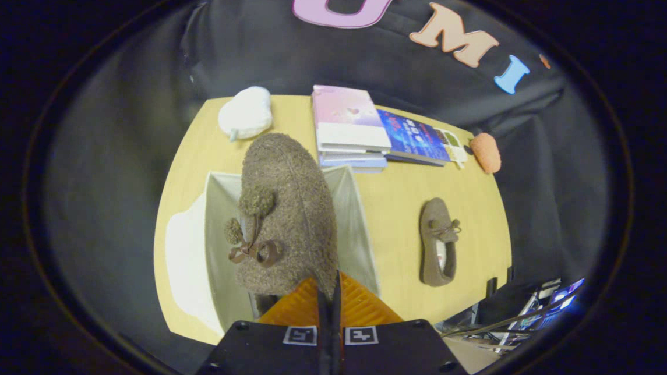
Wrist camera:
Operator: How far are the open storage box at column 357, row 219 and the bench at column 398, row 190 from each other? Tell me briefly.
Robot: I get 269 millimetres.
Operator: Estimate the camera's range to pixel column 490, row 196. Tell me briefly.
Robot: Looks like 561 millimetres.
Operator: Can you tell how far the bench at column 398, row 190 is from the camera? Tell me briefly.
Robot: Approximately 451 millimetres.
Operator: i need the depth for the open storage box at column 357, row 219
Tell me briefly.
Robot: That's 220 millimetres.
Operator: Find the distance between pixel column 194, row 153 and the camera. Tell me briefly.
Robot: Its depth is about 380 millimetres.
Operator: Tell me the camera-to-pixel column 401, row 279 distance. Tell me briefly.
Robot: About 334 millimetres from the camera.
